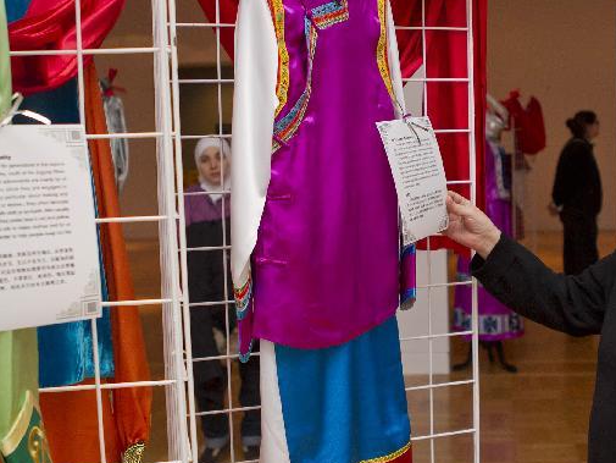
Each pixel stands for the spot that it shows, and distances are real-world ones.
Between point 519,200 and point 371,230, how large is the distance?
5.82 meters

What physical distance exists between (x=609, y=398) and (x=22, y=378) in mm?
1059

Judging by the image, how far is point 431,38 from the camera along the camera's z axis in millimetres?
2433

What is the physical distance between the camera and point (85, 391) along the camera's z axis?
2.18 m

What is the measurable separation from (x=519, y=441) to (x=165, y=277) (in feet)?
11.2

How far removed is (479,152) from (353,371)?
728 mm

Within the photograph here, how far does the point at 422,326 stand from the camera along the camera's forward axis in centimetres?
590

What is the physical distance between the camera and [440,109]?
251 cm

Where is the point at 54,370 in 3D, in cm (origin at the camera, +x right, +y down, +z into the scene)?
(-51, 28, 202)

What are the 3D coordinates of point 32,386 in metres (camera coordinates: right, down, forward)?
(-0.38, 0.21, 1.39)

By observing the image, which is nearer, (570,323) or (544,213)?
(570,323)

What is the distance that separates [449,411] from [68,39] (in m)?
3.92

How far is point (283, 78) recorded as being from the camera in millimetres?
1830

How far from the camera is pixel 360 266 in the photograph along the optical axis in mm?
1991

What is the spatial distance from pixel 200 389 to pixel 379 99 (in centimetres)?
287

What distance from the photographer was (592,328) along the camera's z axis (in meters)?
2.13

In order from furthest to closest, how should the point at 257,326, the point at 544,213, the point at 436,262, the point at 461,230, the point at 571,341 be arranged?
the point at 544,213, the point at 571,341, the point at 436,262, the point at 461,230, the point at 257,326

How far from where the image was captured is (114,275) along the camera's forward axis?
222 centimetres

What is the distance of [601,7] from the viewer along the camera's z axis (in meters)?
14.1

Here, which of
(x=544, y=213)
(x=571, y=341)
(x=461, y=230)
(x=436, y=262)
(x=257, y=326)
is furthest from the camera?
(x=544, y=213)

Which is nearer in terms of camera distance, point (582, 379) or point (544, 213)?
point (582, 379)

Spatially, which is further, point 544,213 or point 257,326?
point 544,213

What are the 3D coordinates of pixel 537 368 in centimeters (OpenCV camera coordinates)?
(152, 91, 645)
